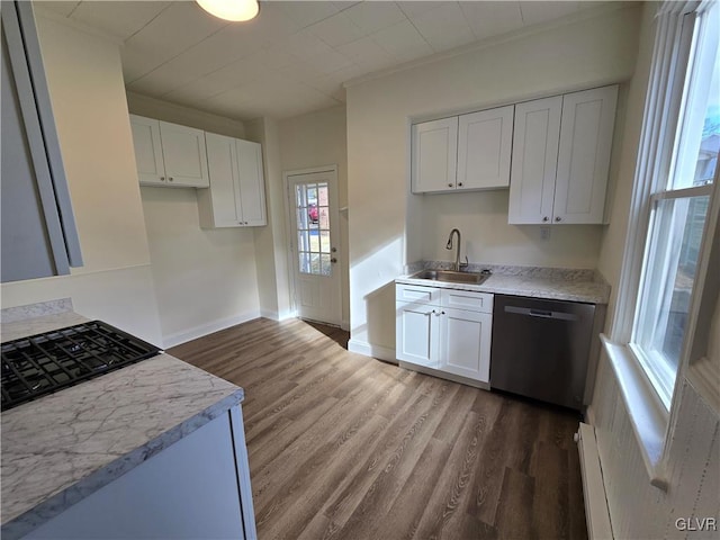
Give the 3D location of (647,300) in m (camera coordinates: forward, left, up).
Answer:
(1.50, -1.41, -0.15)

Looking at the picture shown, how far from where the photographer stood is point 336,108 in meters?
3.58

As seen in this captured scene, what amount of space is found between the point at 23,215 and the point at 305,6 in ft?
6.43

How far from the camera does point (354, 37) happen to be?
7.26 feet

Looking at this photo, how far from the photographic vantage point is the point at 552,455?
185 centimetres

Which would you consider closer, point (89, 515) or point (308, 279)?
point (89, 515)

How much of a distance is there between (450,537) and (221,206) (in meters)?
3.62

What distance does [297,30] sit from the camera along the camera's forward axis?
2127 mm

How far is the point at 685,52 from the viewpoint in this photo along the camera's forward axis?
132 centimetres

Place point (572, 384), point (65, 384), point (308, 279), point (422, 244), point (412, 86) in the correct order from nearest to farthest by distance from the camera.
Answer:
point (65, 384) < point (572, 384) < point (412, 86) < point (422, 244) < point (308, 279)

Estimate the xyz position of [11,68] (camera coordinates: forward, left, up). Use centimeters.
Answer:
(65, 74, 43)

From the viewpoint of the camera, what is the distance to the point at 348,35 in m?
2.19

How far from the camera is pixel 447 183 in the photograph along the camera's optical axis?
2635mm

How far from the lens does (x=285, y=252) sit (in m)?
4.33

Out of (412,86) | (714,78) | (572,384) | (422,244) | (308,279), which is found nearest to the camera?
(714,78)

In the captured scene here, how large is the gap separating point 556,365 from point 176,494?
2.31 meters

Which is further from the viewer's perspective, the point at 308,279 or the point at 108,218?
the point at 308,279

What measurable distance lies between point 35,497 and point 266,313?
4008 mm

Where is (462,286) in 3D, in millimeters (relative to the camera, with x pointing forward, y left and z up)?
(2414, -811, -129)

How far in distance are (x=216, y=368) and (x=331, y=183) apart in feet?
7.96

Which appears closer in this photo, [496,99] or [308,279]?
[496,99]

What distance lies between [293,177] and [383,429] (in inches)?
129

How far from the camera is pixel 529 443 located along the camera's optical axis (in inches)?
76.4
